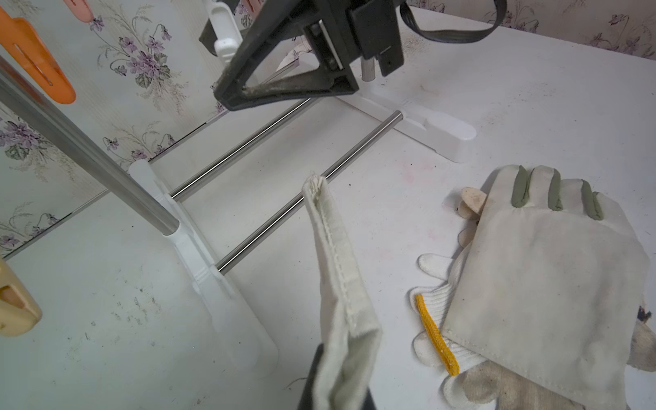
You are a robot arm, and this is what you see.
> From the camera, how far is the spot at column 175, row 356? Give it in centimeters. Roughly is fine. Number only.
32
> In terms of distance from the camera, by what margin does the spot at column 477, row 98 exceed the spot at column 465, row 218? Give it in centimeters. Roughly is fine. Number only.
12
> Is the spot at column 591, row 94 more remote from the camera than the spot at column 230, row 9? (Y/N)
Y.
> Find the distance between the spot at column 477, row 304 and the camera. Give it in centimeters. Roughly is fine. Number only.
27
> Distance of the spot at column 628, row 38 from the lens? Give it in centimeters. Roughly is fine. Number only.
51
> need distance the spot at column 465, row 218 to the spot at column 591, row 94
Give it in centimeters. Roughly is fine. Number only.
32
